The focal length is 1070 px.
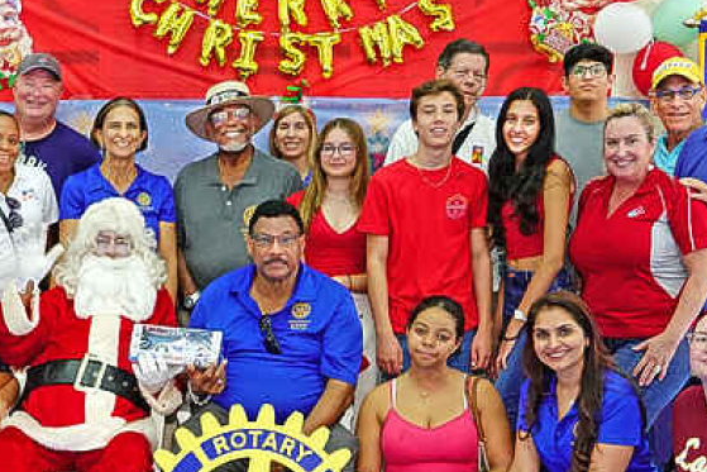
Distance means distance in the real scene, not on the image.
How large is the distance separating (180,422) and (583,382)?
4.85ft

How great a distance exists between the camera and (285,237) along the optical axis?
3591mm

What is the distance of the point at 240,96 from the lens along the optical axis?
4219 millimetres

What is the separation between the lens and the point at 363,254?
4.08 meters

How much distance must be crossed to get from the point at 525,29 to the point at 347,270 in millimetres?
1910

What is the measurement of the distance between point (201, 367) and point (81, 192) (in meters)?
0.93

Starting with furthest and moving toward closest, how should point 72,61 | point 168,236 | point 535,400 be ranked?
point 72,61, point 168,236, point 535,400

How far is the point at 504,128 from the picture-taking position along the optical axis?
13.1 feet

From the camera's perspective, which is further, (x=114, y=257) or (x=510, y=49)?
(x=510, y=49)

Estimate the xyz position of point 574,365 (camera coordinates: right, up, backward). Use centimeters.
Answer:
(70, -41, -344)

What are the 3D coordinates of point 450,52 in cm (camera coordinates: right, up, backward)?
(38, 73, -429)

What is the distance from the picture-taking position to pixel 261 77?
207 inches

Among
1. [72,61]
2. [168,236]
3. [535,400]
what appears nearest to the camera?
[535,400]

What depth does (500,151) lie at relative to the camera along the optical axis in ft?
13.2

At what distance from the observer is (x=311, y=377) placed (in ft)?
12.3

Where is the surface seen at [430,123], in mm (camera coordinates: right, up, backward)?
(276, 406, -3893)

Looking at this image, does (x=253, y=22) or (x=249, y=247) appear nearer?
(x=249, y=247)

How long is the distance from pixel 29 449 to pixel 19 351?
1.26 ft

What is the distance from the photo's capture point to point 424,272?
393cm

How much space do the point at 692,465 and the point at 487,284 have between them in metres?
1.03

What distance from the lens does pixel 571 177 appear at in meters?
3.96

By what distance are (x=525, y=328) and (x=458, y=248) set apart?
0.38m
